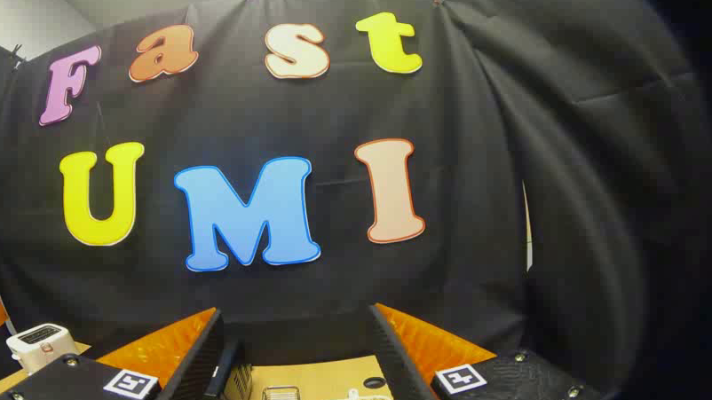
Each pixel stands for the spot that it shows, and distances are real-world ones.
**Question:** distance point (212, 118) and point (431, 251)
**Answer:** approx. 0.712 m

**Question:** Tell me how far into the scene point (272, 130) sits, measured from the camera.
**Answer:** approx. 0.679 m

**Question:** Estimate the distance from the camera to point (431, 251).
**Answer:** approx. 0.755 m

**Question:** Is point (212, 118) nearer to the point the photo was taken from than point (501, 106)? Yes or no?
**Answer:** yes

